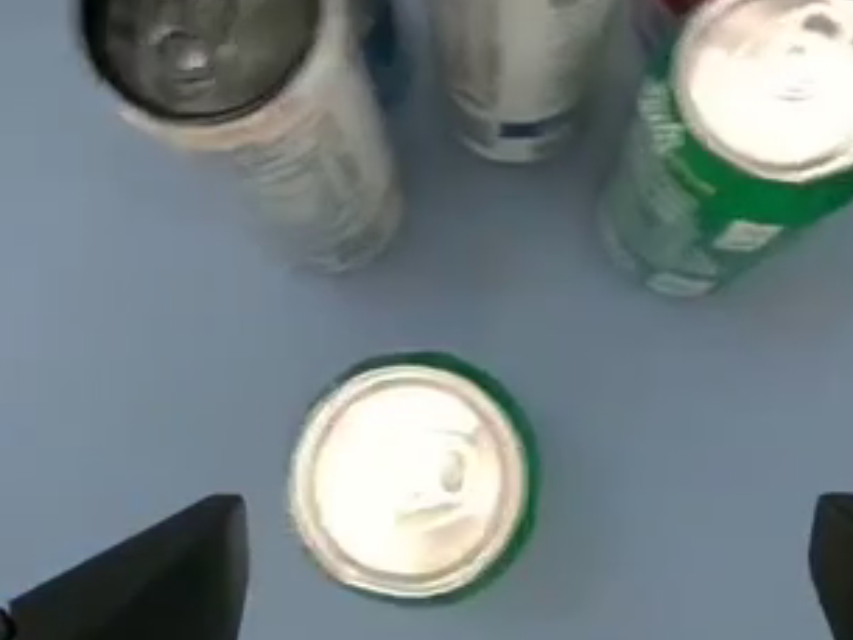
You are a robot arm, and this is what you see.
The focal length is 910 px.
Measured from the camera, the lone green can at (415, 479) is 0.21 m away.
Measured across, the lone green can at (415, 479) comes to 0.06 m.
